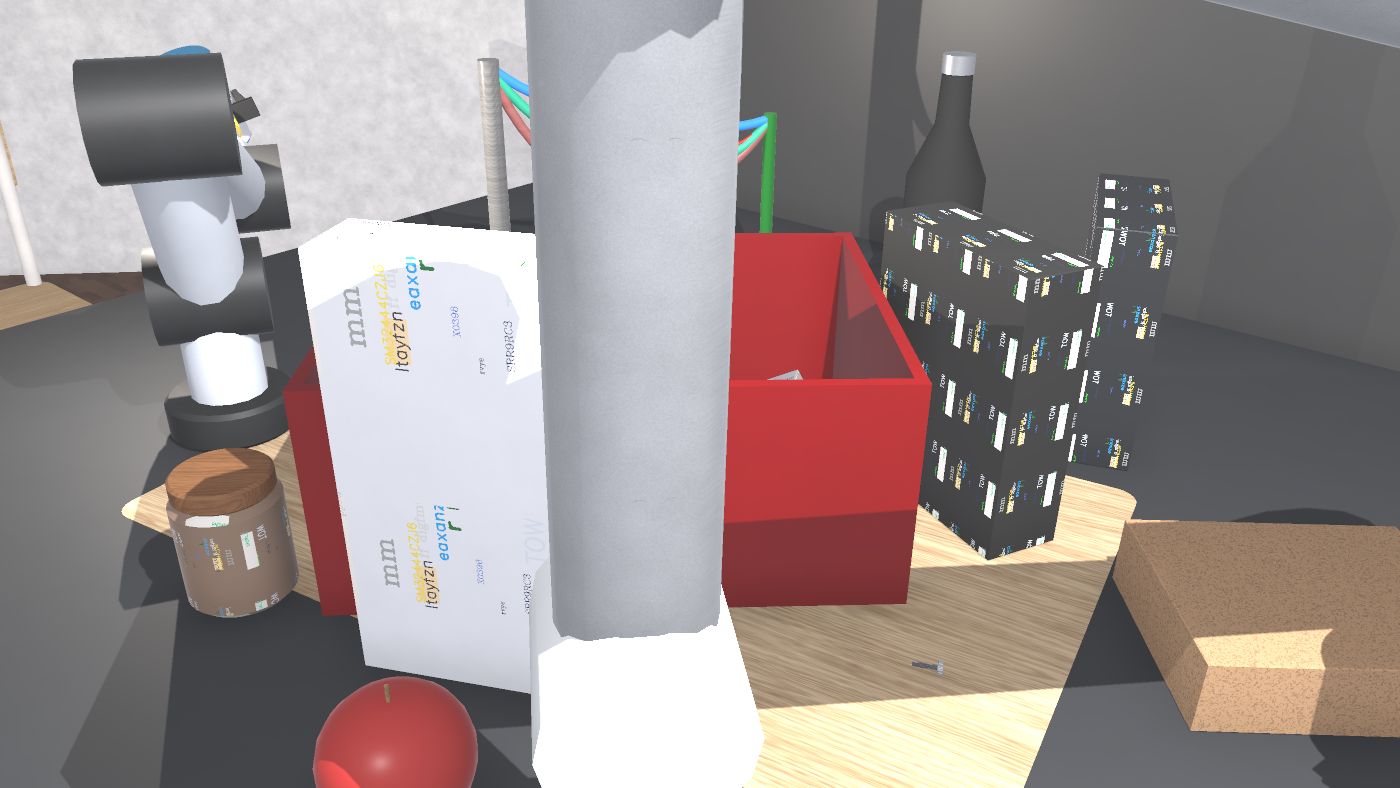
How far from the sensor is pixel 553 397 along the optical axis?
1.167ft

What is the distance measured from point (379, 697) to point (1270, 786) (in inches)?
19.41

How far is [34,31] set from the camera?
330.0 centimetres

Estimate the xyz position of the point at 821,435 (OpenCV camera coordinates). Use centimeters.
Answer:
(7.7, 2.6, 69.6)

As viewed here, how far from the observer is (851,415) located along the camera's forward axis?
691mm

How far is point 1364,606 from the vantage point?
2.230 ft

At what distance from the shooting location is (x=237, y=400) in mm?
944

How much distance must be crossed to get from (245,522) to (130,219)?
10.957 feet

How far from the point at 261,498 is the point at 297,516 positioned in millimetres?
140

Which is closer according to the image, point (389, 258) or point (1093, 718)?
point (389, 258)

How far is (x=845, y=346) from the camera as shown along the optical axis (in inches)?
36.80

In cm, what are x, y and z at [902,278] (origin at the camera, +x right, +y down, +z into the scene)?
(15.5, -8.8, 83.6)

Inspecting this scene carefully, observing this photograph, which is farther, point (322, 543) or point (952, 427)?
point (952, 427)

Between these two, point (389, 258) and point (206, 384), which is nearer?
point (389, 258)

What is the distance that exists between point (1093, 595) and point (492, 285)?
1.580ft

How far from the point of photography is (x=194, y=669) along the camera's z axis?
0.69 meters

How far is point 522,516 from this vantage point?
2.019 ft

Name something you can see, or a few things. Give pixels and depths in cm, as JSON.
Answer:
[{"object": "box", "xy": [1270, 622], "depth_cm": 66.5}]
